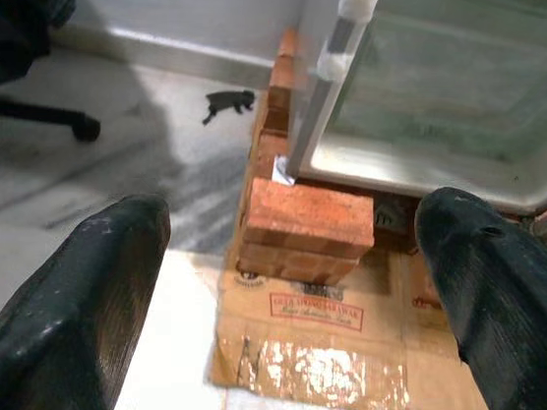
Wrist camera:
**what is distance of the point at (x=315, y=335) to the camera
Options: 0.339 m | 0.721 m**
0.721 m

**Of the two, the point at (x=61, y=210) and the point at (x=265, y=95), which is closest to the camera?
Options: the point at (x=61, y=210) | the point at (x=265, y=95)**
the point at (x=61, y=210)

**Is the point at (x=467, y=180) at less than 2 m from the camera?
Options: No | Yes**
Yes

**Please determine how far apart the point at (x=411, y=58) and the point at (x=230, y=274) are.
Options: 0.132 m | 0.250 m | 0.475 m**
0.475 m

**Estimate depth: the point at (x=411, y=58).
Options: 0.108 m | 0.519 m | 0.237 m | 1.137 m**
0.519 m

